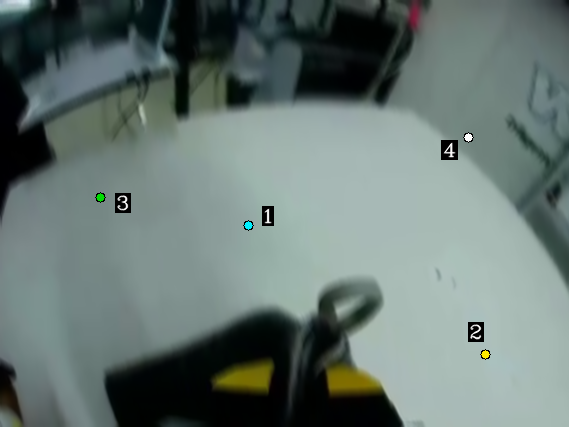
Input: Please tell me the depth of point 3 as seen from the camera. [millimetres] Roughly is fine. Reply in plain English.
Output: I'd estimate 283 mm.
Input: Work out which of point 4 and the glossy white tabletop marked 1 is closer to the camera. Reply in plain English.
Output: The glossy white tabletop marked 1.
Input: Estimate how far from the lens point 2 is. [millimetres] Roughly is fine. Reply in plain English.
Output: About 230 mm from the camera.
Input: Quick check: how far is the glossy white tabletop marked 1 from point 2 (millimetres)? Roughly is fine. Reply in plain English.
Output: Roughly 377 mm.
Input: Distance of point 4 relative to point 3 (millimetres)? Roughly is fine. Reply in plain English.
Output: About 2594 mm, straight-line.
